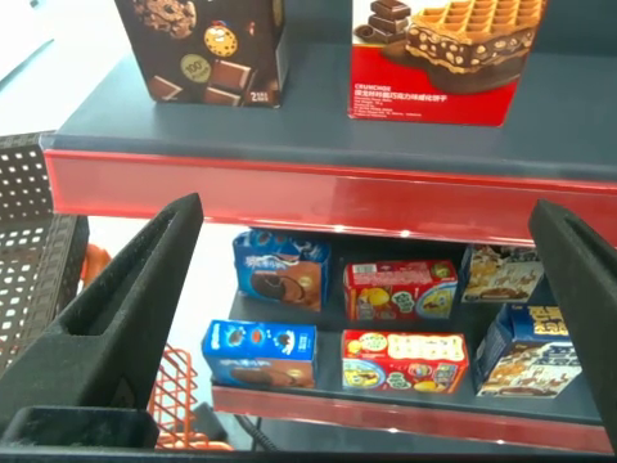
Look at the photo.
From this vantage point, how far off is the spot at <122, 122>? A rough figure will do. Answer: 26 cm
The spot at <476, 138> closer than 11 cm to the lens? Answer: Nope
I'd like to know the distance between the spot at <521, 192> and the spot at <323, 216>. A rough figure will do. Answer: 11 cm
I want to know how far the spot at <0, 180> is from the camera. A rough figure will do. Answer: 42 cm
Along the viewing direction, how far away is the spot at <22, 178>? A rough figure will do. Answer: 42 cm
